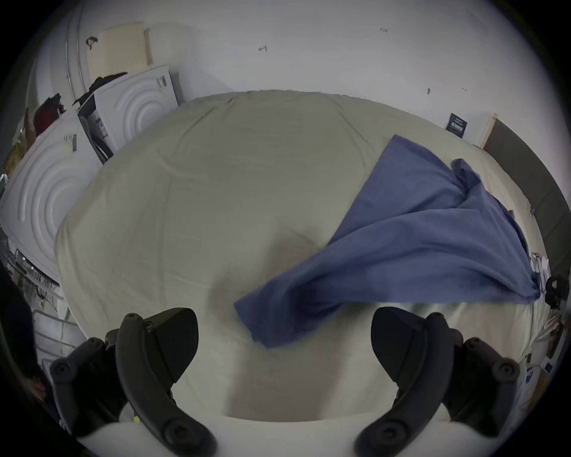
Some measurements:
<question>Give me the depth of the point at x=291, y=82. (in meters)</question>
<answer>0.747m.</answer>
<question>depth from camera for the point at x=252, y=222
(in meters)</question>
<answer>0.194m.</answer>
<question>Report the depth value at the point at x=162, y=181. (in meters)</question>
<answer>0.257m.</answer>
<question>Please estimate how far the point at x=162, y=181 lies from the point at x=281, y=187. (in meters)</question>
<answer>0.232m.</answer>
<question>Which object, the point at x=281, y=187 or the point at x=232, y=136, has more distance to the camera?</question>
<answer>The point at x=232, y=136.</answer>
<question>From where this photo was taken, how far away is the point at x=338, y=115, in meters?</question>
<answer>0.383m.</answer>
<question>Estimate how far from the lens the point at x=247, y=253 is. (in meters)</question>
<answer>0.175m.</answer>
